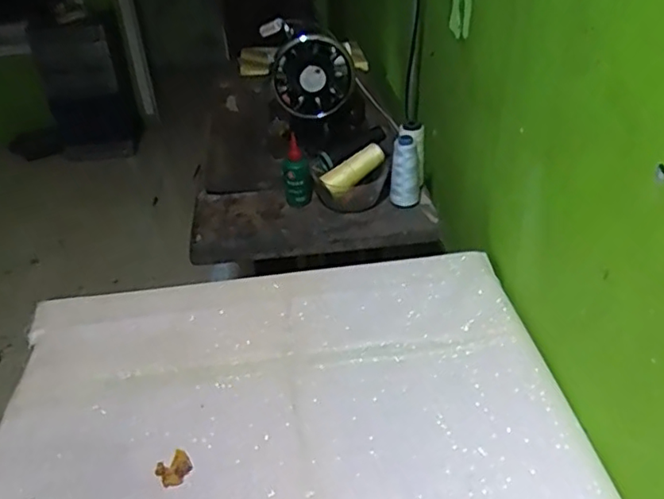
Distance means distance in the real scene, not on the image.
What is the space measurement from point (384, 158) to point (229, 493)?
0.549 meters

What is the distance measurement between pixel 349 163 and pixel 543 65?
38.4 centimetres

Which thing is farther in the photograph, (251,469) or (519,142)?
(519,142)

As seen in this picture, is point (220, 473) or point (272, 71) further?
point (272, 71)

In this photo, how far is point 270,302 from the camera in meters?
0.776

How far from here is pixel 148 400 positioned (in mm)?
671

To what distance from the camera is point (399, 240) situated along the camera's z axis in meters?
0.908

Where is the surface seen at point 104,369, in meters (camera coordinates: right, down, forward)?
(-0.267, 0.141, 0.701)

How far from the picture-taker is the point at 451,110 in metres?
0.926

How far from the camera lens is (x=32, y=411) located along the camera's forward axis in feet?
2.150

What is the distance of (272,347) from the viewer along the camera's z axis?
2.384 feet

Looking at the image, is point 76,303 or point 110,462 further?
point 76,303

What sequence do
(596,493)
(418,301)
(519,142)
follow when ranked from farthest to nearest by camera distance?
(418,301)
(519,142)
(596,493)

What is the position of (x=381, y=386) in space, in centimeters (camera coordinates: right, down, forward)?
(5.6, 15.3, 66.9)

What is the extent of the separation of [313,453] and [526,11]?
50.2 cm

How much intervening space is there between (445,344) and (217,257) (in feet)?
1.260

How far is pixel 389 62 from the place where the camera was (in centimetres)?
133.1

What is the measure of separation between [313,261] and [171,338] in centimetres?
23.8

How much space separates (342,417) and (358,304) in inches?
6.65

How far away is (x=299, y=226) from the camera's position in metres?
0.925

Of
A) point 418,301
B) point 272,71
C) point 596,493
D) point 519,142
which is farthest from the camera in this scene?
point 272,71

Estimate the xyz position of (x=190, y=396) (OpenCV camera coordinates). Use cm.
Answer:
(-15.9, 16.5, 67.1)

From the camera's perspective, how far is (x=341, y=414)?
639mm
